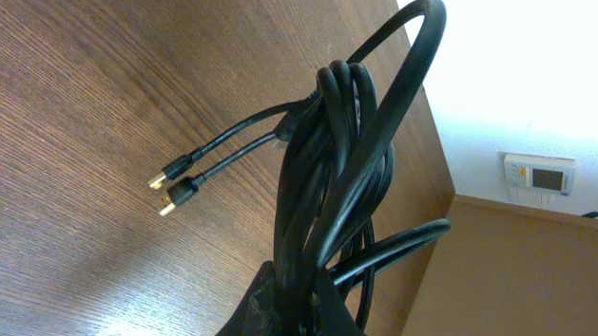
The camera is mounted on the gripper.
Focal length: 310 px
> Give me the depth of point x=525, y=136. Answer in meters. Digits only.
0.633
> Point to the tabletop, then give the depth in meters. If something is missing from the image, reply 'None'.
x=89, y=93, 0.231 m
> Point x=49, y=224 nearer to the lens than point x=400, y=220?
Yes
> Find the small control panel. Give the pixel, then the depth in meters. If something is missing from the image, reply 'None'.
x=539, y=174, 0.694 m
